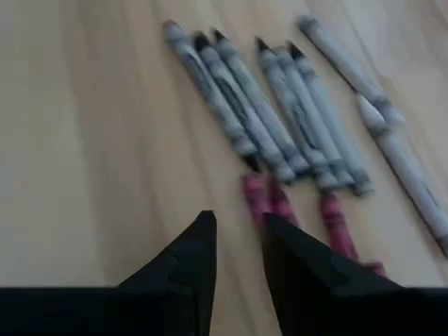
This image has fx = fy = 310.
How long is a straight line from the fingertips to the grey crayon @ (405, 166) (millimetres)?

94

